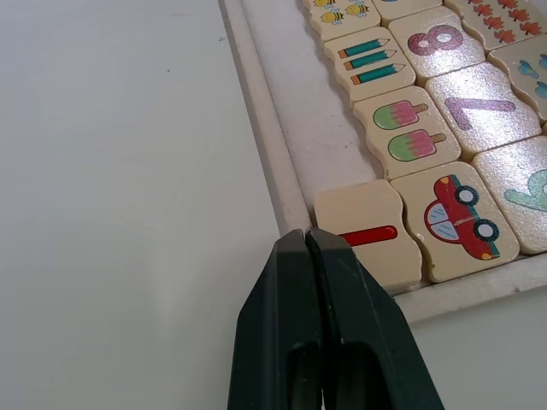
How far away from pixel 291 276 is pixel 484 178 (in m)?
0.080

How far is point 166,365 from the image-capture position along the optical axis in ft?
0.350

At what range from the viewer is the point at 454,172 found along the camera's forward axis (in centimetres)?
11.3

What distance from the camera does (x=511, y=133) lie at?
0.115 m

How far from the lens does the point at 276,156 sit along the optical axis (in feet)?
0.427

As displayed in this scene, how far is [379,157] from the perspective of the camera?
121 millimetres

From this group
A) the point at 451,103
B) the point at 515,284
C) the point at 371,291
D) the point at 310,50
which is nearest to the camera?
the point at 371,291

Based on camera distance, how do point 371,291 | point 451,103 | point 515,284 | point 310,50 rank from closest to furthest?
point 371,291, point 515,284, point 451,103, point 310,50

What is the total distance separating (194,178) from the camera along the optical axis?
0.135 metres

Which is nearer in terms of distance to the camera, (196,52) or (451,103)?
(451,103)

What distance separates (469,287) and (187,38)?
0.167m

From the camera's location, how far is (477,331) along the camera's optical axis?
9.6 centimetres

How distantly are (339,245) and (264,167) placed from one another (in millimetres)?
54

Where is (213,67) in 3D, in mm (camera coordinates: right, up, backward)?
(-28, 65, -159)

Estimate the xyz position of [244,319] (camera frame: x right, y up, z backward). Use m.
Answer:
(-0.006, -0.023, -0.066)

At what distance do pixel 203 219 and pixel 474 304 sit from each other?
9.3 centimetres

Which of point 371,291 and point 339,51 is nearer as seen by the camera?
point 371,291

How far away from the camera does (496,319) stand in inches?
3.79

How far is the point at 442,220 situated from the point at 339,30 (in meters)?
0.097

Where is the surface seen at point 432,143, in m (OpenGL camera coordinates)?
(0.057, 0.022, -0.119)

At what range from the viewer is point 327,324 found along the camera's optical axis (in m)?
0.065

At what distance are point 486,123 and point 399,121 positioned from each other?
0.098 feet

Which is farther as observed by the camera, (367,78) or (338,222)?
(367,78)
